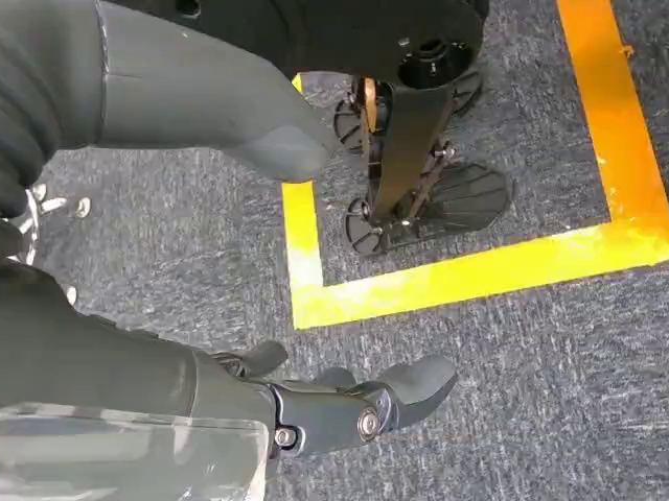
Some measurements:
the spot at pixel x=526, y=81 camera distance: 67.7 cm
the spot at pixel x=563, y=79 distance from lens: 65.3 cm
lens-to-spot at pixel x=457, y=313 distance: 65.0 cm
estimated depth of the spot at pixel x=154, y=156: 102.2 cm
distance from camera to the spot at pixel x=304, y=474: 69.9 cm
the spot at pixel x=90, y=231 z distance from camera: 106.3 cm
the spot at pixel x=538, y=51 z-depth: 67.9 cm
